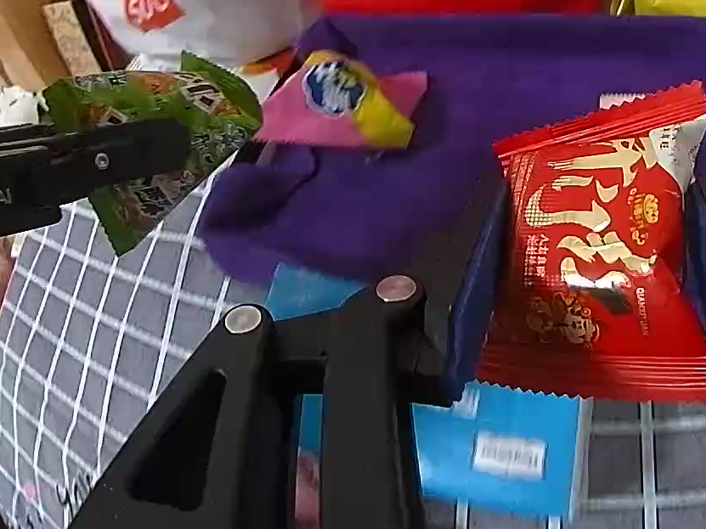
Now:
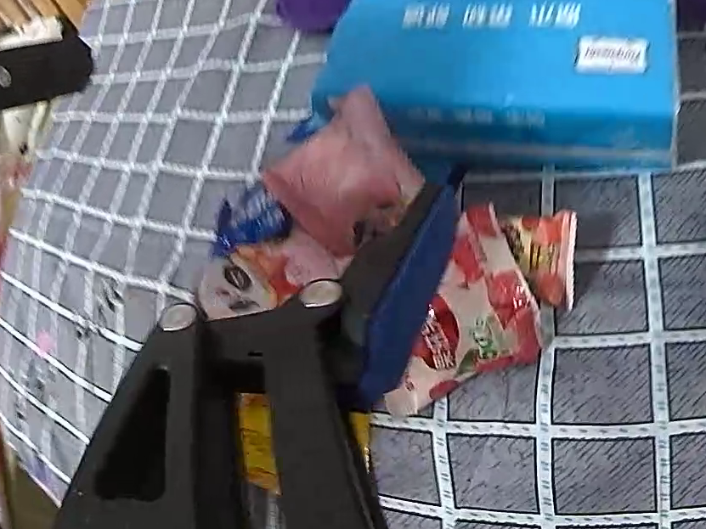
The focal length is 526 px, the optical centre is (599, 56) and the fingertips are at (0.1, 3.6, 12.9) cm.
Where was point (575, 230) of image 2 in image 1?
out of view
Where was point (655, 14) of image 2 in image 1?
[560, 412]
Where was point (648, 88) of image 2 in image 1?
[542, 492]
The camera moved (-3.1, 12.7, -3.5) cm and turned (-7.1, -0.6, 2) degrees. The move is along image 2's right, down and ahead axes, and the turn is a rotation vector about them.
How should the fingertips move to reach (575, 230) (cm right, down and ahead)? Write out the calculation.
In image 1: out of view, so can't triangulate
Estimated depth ~ 21.2 cm
Right of the camera ~ -1.0 cm
Down from the camera ~ 7.3 cm
Offset = (right, down, depth) - fingertips = (-1.0, 7.3, 21.2) - (0.1, 3.6, 12.9) = (-1.1, 3.7, 8.3) cm
Between the fingers? no
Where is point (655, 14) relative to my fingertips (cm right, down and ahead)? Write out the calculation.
In image 1: (560, 412)
Lens distortion: too large to triangulate
Estimated depth ~ 21.0 cm
Right of the camera = (x - centre x) * depth / focal length = (655 - 599) * 21.0 / 526 = 2.2 cm
Down from the camera = (y - centre y) * depth / focal length = (14 - 56) * 21.0 / 526 = -1.7 cm
Offset = (right, down, depth) - fingertips = (2.2, -1.7, 21.0) - (0.1, 3.6, 12.9) = (2.1, -5.3, 8.1) cm
Between the fingers? no
